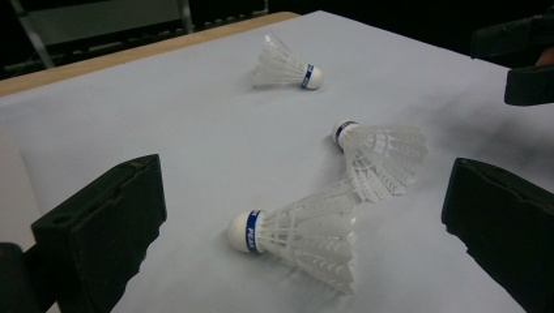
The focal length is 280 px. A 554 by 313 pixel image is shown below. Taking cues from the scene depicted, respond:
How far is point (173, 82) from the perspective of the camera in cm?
34.3

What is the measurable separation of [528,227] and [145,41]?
230.0 centimetres

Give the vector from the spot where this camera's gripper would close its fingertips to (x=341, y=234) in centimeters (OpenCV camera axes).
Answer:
(2.1, 3.0, 2.2)

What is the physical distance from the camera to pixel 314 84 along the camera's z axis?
0.330m

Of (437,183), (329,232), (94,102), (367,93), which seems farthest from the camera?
(367,93)

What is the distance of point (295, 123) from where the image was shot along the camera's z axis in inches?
11.40

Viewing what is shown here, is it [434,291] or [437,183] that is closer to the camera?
[434,291]

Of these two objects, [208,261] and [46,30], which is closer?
[208,261]

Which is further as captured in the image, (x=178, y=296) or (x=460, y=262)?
(x=460, y=262)

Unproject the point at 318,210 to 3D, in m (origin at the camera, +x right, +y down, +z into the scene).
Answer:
(0.022, 0.028, 0.149)

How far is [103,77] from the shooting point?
34.5 centimetres

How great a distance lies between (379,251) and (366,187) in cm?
5.6

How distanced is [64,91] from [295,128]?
0.265 m

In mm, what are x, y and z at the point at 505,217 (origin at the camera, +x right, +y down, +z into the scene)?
(56, 15, 68)

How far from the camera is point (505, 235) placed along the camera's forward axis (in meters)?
0.069

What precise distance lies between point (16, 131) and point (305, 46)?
1.215 ft

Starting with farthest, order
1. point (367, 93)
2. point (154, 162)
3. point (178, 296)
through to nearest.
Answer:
1. point (367, 93)
2. point (178, 296)
3. point (154, 162)

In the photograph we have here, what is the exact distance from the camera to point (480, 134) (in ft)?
0.943

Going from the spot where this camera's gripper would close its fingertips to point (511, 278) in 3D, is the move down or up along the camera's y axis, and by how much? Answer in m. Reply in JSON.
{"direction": "down", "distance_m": 0.023}

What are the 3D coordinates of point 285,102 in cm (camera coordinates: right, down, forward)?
(1.1, -6.1, 31.9)

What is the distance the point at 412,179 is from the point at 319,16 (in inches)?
17.63

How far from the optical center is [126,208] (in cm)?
6.8

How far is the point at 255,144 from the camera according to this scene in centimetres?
26.3

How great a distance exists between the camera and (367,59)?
1.358 ft

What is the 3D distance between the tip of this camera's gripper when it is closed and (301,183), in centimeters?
11.8

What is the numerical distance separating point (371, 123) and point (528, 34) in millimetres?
141

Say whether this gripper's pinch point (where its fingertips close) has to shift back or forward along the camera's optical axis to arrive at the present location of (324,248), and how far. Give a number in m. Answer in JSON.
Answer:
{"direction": "forward", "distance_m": 0.026}
